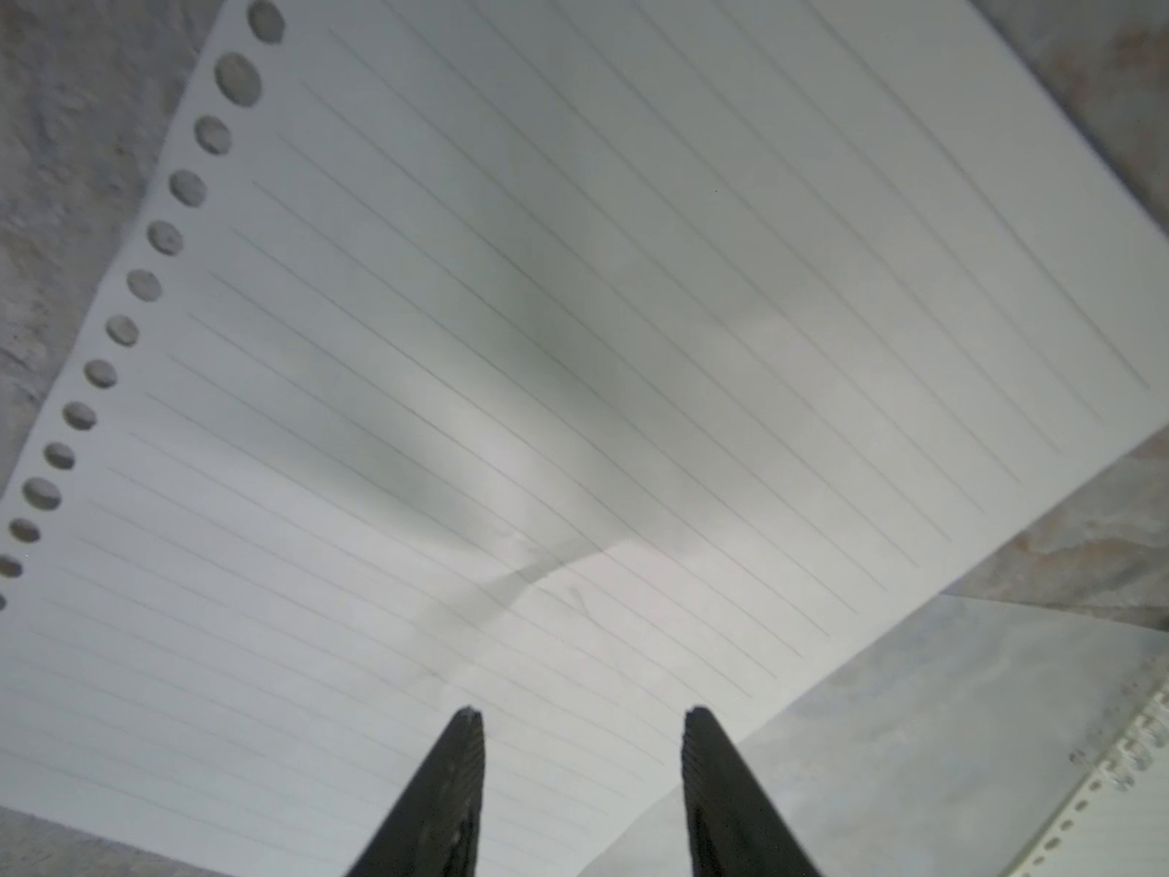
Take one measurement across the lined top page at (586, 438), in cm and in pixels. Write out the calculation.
Physical span ≈ 26.5 cm
Endpoints: (28, 438), (1141, 438)
Span in the image = 1141 − 28 = 1113 px
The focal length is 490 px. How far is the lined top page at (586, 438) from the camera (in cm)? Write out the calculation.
Depth = focal length × physical span / span in the image = 490 × 26.5 / 1113 = 11.7 cm
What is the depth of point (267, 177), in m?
0.092
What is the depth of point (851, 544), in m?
0.133
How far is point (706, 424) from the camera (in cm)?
11.8
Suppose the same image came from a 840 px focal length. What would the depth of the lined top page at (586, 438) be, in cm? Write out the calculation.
Depth = focal length × physical span / span in the image = 840 × 26.5 / 1113 = 20.0 cm
